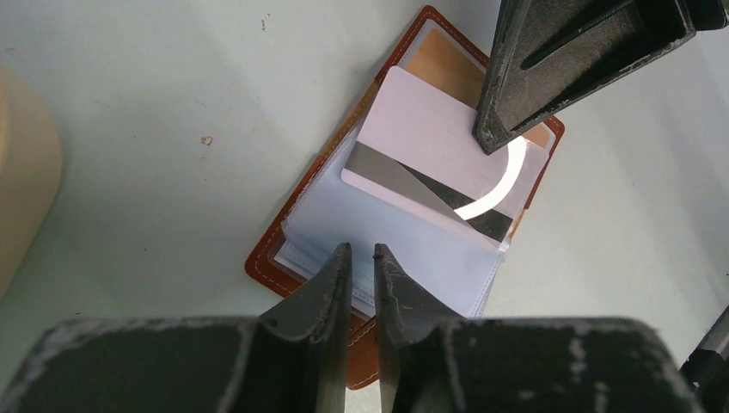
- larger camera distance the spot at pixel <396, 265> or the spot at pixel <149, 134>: spot at pixel <149, 134>
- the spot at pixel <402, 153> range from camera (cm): 16.1
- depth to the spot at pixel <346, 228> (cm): 15.3
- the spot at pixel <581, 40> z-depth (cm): 14.2
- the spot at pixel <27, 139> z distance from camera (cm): 9.6
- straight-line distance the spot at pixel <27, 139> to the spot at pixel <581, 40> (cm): 18.5
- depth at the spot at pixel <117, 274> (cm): 13.0
